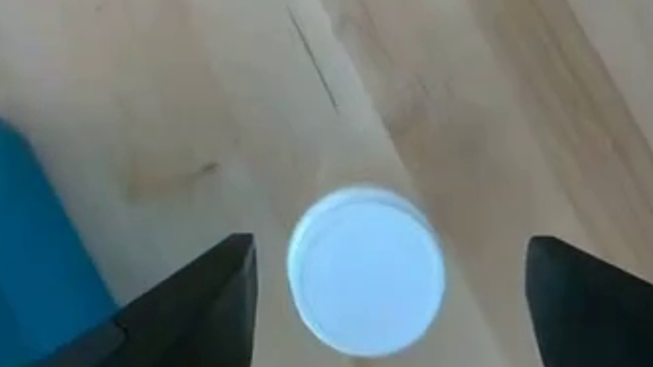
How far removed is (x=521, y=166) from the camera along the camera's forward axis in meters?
0.219

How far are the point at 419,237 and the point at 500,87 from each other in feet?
0.304

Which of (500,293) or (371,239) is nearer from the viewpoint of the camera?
(371,239)

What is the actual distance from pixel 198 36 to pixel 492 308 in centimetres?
13.8

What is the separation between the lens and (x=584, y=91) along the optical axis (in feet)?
0.716

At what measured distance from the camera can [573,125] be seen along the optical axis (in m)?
0.219

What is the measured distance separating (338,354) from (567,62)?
0.128m

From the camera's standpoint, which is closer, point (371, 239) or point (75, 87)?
point (371, 239)

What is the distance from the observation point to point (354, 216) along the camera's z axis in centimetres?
14.9

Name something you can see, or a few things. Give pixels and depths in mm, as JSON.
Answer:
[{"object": "standing pill bottle", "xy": [367, 271], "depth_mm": 148}]

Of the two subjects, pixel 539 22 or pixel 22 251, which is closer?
pixel 22 251

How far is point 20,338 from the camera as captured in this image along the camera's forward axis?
0.220m

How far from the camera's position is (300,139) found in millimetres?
219

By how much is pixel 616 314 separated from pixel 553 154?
0.491ft

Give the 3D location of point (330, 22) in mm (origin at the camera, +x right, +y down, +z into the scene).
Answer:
(1, -55, 218)

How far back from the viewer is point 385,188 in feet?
0.720

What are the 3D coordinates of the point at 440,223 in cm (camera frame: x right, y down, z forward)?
(3.9, 1.4, 22.0)

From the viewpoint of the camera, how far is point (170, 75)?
21.8 cm
